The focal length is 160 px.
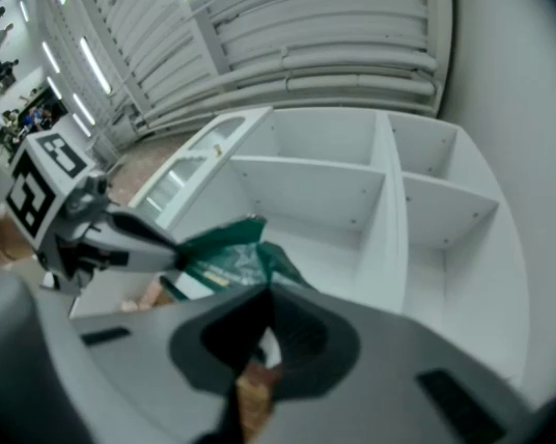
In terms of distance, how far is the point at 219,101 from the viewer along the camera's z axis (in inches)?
44.85

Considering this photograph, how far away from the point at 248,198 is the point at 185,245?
0.381 meters

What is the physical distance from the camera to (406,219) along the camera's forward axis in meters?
0.207

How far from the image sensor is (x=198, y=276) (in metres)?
0.153

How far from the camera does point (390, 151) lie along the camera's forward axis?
0.289 metres

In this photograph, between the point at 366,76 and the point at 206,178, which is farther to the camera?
the point at 366,76

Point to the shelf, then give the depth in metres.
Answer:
(348, 187), 0.325 metres

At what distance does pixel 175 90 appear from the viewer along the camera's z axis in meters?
1.491

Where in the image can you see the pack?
[234, 255]

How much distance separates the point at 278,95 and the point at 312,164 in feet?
3.702

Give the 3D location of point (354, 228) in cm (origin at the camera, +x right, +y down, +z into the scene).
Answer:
(22.6, 2.2, 44.4)

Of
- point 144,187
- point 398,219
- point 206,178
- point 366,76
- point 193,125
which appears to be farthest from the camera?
point 193,125

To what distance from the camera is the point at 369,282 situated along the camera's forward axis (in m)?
0.251

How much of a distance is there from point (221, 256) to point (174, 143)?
2.049m

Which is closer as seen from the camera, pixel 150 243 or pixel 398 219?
pixel 150 243

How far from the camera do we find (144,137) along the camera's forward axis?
2.312 meters

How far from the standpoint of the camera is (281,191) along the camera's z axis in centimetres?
43.2

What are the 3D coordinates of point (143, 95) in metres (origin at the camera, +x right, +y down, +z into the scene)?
(-2.283, -2.125, 1.622)

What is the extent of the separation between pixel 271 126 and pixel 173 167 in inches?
15.60
